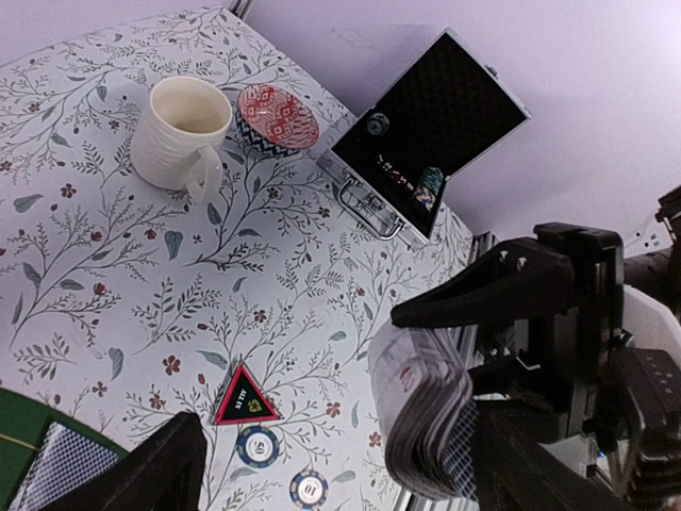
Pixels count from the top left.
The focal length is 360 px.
The distance separating the red-patterned dish seen at (277, 115) and the deck seen at (426, 410) is roughly 468 millimeters.
The distance from the camera to the red-patterned dish seen at (277, 115) comes out to 482 millimeters.
From the viewpoint of this photo, the cream mug seen at (181, 133) is 298 millimeters away.
